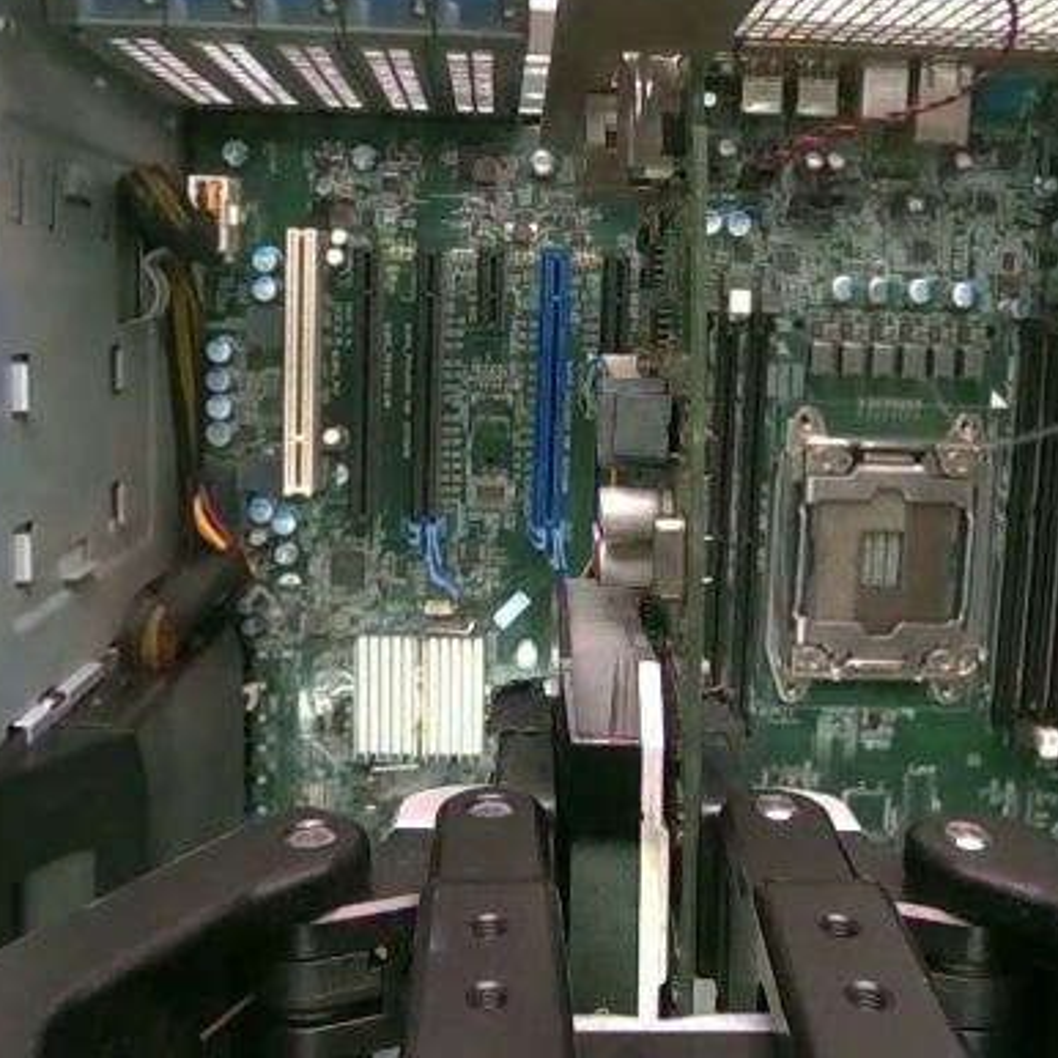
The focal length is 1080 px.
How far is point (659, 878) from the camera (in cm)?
11.7
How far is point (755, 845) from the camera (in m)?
0.10
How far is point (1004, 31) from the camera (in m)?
0.30
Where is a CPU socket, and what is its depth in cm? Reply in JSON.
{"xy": [875, 522], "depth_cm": 36.9}
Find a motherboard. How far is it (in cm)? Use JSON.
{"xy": [445, 297], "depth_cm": 35.7}
